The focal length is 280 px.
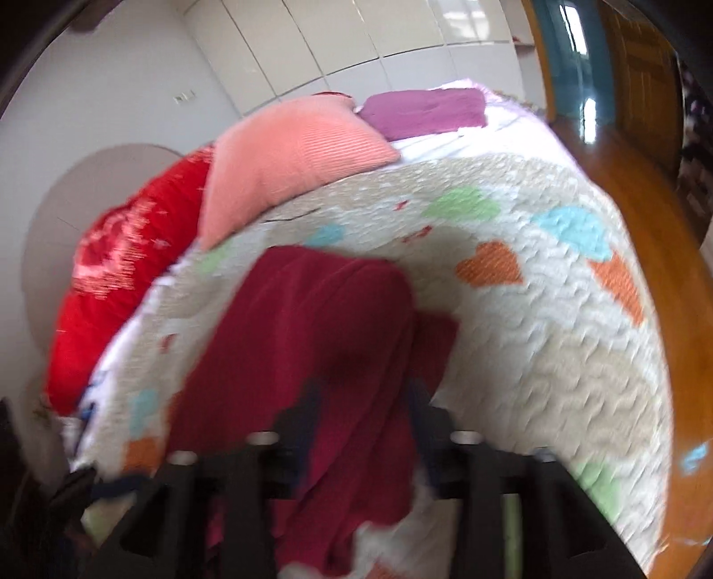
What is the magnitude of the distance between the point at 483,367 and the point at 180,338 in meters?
0.408

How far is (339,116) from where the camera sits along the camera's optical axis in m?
0.416

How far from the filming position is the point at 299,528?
13.2 centimetres

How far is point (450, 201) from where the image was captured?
0.296 m

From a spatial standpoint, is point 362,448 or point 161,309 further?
point 161,309

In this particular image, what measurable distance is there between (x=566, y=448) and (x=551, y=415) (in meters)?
0.025

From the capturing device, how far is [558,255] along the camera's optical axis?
0.199 m

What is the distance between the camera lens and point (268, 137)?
41.0cm

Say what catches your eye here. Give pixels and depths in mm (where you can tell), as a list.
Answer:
- pink pillow (293, 151): 404 mm
- quilt (534, 334): 171 mm
- garment (312, 338): 185 mm
- red embroidered pillow (120, 267)
- purple cloth (424, 111): 509 mm
- wooden floor (659, 232)

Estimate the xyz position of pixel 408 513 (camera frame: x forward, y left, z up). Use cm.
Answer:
(13.6, -3.2, -12.2)

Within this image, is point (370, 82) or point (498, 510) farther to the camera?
point (370, 82)

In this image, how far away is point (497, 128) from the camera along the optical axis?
40.3 centimetres

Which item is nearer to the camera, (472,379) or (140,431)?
(472,379)

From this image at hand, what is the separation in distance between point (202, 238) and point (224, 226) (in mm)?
61

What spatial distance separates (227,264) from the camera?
430 mm

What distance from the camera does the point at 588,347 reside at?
5.78 inches

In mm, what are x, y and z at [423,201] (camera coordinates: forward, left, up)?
(318, -85, 143)

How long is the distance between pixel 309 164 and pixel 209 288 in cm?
27.2
